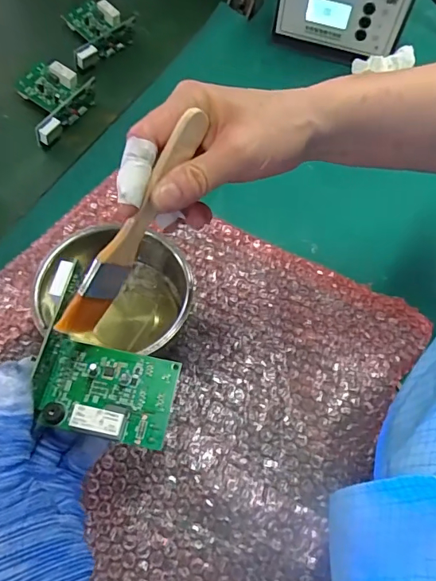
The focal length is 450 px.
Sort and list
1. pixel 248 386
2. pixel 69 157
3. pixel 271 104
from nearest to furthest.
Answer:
pixel 271 104 → pixel 248 386 → pixel 69 157

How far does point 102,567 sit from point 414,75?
39.3cm

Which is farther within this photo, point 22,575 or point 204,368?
point 204,368

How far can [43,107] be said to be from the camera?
1.755 ft

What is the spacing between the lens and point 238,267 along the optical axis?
45.2 cm

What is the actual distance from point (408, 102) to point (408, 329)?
0.710 ft

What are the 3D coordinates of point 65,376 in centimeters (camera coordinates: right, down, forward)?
(-9.5, 5.4, 28.2)

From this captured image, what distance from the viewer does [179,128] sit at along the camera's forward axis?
0.768 ft

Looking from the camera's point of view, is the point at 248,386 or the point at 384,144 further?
the point at 248,386

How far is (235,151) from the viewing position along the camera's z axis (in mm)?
238

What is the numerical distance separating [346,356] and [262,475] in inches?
4.94

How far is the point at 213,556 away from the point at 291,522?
64mm

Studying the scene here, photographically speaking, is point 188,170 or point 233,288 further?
point 233,288

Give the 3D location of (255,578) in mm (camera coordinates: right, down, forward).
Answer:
(27, 209, 329)

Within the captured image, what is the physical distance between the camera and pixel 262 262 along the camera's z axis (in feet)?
1.500

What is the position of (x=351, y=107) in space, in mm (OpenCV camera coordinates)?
(77, -106, 262)

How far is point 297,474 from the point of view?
0.361 meters

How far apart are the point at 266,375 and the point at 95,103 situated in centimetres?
39.9

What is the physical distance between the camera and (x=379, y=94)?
26.3cm

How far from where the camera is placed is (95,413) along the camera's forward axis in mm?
259

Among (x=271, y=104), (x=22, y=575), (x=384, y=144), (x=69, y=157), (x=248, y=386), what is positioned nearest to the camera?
(x=22, y=575)

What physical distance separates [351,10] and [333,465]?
52.8cm

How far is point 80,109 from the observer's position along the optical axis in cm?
54.4
